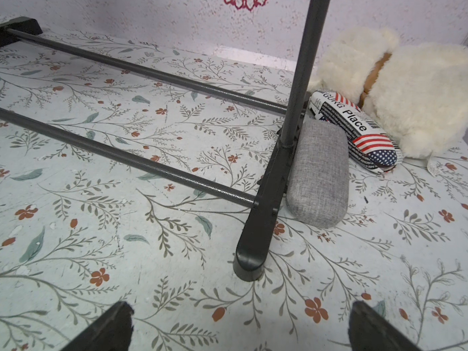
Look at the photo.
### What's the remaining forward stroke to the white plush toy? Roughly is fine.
24 centimetres.

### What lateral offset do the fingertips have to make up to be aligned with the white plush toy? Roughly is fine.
Right 23 centimetres.

